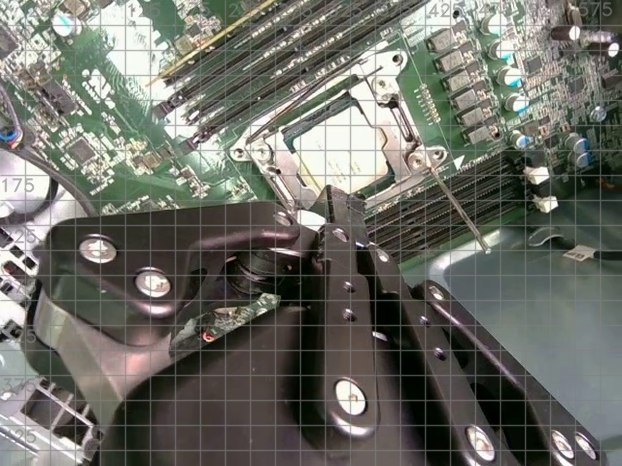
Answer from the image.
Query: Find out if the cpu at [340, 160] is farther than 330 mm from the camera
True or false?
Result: false
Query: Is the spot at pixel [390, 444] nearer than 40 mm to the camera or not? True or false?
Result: false
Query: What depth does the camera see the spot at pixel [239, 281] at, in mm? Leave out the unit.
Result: 108
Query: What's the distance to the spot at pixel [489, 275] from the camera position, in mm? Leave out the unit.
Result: 219
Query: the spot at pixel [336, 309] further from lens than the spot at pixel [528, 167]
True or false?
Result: false
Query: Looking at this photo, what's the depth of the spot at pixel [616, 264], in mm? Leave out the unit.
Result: 181
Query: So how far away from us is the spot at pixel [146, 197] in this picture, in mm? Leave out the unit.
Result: 223
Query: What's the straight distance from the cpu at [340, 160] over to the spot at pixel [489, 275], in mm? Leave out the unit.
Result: 108
